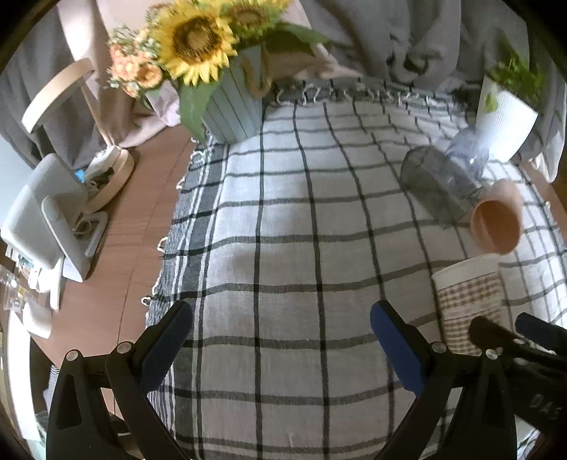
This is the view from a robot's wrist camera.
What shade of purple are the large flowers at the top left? The large flowers there are yellow, not purple.
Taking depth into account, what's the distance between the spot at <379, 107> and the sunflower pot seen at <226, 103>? The distance is about 11.6 in.
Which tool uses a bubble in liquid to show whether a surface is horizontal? A spirit level uses a bubble in liquid to show this.
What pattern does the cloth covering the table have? A dark checked grid on white
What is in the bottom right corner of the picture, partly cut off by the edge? It is a black mechanical part, apparently part of the robot or gripper equipment.
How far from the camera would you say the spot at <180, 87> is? Close to 7.9 in.
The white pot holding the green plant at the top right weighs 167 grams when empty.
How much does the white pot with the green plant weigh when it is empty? It weighs 167 grams when empty.
